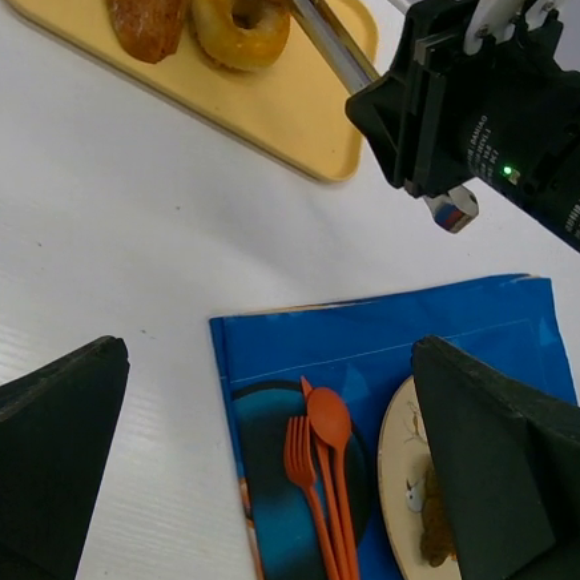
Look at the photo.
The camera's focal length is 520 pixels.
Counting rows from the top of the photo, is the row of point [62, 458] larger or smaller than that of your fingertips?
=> larger
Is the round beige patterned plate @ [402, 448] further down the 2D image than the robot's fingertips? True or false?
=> true
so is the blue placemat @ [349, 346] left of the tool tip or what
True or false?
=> false
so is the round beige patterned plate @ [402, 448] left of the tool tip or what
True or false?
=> false
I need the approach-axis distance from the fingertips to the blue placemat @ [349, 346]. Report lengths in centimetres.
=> 14.7 centimetres
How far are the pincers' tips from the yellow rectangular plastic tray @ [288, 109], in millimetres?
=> 344 millimetres
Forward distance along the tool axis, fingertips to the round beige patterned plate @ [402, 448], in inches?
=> 3.2 inches
